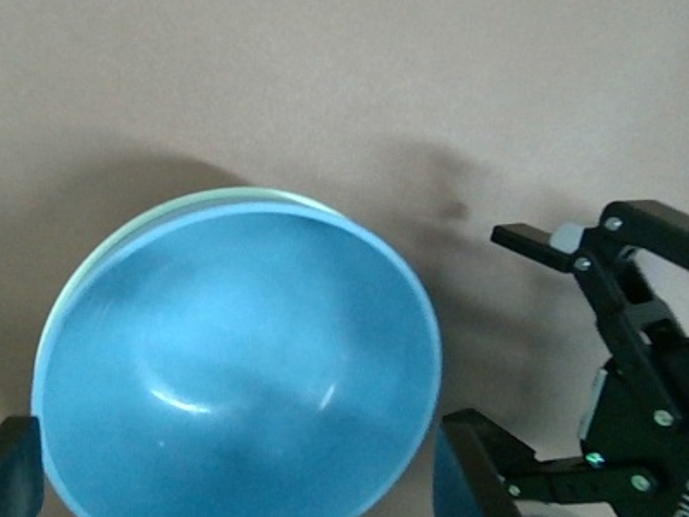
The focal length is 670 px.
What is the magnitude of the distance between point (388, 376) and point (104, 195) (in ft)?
0.421

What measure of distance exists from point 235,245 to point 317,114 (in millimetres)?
66

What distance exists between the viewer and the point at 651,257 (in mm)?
347

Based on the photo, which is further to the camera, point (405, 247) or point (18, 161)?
point (405, 247)

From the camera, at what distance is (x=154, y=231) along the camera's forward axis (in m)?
0.192

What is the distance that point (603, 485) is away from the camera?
24.7cm

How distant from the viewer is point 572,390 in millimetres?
359

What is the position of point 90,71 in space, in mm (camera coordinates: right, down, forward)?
(-94, -69, 235)

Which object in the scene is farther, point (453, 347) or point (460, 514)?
point (453, 347)

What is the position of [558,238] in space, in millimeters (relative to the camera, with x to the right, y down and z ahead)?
(78, -8, 254)

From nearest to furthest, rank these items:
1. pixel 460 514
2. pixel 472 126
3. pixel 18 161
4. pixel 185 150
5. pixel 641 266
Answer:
pixel 460 514 → pixel 18 161 → pixel 185 150 → pixel 472 126 → pixel 641 266

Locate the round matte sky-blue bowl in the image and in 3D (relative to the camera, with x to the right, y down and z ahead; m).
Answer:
[242,386], at (-0.041, 0.051, 0.269)

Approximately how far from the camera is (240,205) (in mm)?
197

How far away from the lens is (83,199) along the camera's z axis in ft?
0.809

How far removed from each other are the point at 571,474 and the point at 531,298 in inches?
3.91

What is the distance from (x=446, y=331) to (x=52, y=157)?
19.1 centimetres

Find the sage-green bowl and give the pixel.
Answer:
(97, 276)

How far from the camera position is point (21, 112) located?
0.231m

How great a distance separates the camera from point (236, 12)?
24.9 centimetres
